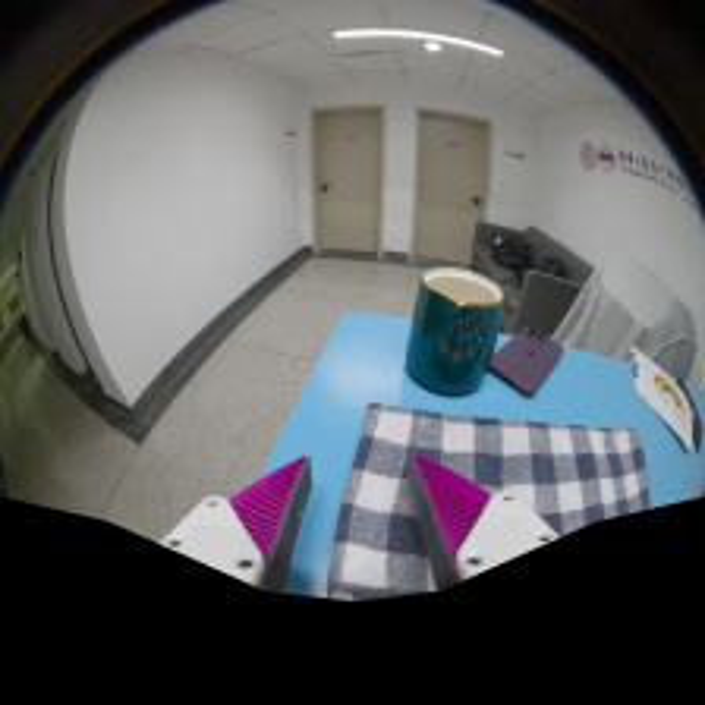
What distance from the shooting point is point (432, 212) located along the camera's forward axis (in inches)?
122.64

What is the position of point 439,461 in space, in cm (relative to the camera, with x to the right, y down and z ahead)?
(7.7, 9.7, 22.4)

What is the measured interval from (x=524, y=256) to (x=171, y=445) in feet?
10.35

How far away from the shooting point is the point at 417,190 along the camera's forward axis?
114.93 inches

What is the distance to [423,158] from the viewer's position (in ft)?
8.94

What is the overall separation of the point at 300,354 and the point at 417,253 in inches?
95.03

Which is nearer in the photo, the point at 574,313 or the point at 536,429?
the point at 536,429

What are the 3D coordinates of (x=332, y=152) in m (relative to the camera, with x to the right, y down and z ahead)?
(-0.276, -2.619, 2.918)

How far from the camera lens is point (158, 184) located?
1.13m

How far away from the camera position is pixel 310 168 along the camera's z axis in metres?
2.98

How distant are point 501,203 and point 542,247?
92.6cm

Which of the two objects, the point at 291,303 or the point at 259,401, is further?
the point at 291,303

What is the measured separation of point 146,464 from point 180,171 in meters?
1.85

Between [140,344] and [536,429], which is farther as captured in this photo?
[140,344]

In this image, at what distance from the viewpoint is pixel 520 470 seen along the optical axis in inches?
8.03

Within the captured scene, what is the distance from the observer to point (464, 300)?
0.25 meters

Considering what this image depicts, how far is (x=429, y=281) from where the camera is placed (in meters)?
0.28

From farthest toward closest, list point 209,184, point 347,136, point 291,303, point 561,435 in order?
point 347,136, point 291,303, point 209,184, point 561,435

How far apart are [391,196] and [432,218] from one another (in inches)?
23.68

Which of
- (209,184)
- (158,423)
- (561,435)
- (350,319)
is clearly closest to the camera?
(561,435)

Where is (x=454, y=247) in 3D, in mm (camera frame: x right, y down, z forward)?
(1351, -1390, 3302)

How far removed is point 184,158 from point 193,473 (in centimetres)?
197.3

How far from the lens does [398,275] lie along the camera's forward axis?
121.76 inches
